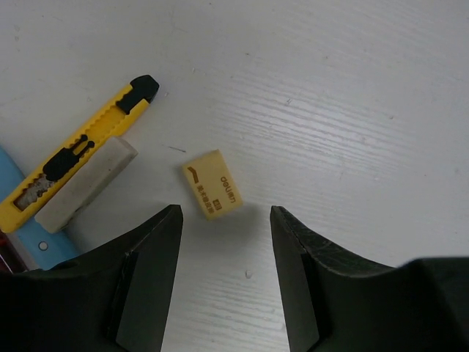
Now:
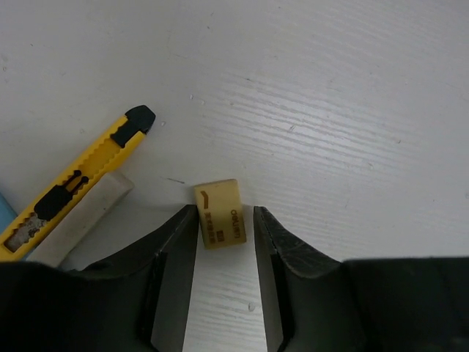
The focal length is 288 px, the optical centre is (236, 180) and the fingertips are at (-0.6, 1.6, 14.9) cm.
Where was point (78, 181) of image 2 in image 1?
[84, 145]
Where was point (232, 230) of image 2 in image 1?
[227, 196]
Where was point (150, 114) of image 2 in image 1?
[154, 83]
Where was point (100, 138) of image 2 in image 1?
[107, 105]
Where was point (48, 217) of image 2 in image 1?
[56, 178]
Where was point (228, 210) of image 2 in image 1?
[219, 179]
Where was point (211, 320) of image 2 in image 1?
[207, 285]
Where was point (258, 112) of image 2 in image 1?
[256, 85]
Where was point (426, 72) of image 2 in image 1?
[418, 51]
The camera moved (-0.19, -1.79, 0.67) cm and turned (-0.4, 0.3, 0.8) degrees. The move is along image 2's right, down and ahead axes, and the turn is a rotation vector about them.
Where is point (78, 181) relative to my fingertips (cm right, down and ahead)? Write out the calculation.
Same point in image 1: (84, 145)
Lens distortion: small
Corrected for the turn = (84, 145) rotated by (0.4, -0.3, -0.8) degrees = (81, 145)
Parallax in y = 145 - 181 = -36 px
Pixels from centre = 145 - 180 = -35 px
Depth = (focal length * move down - pixels from centre * move ahead) / parallax = (288 * (-1.79) - (-35) * 0.67) / (-36) = (-515.52 - (-23.45)) / (-36) = -492.07 / (-36) = 13.7 cm
Right of the camera = (x - centre x) * depth / focal length = (78 - 236) * 13.7 / 288 = -7.5 cm
Down from the camera = (y - centre y) * depth / focal length = (181 - 180) * 13.7 / 288 = 0.0 cm
Offset = (right, down, depth) - fingertips = (-7.5, 0.0, 13.7) - (-0.6, 1.6, 14.9) = (-6.9, -1.6, -1.2) cm
Between the fingers? no
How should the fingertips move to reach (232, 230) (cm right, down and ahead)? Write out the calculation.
Same point in image 1: (227, 196)
Lens distortion: small
Corrected for the turn = (227, 196) rotated by (0.4, -0.3, -0.8) degrees = (226, 194)
Parallax in y = 194 - 230 = -36 px
Pixels from centre = 194 - 180 = 14 px
Depth = (focal length * move down - pixels from centre * move ahead) / parallax = (288 * (-1.79) - 14 * 0.67) / (-36) = (-515.52 - 9.38) / (-36) = -524.9 / (-36) = 14.6 cm
Right of the camera = (x - centre x) * depth / focal length = (232 - 236) * 14.6 / 288 = -0.2 cm
Down from the camera = (y - centre y) * depth / focal length = (230 - 180) * 14.6 / 288 = 2.5 cm
Offset = (right, down, depth) - fingertips = (-0.2, 2.5, 14.6) - (-0.6, 1.6, 14.9) = (0.4, 0.9, -0.3) cm
Between the fingers? yes
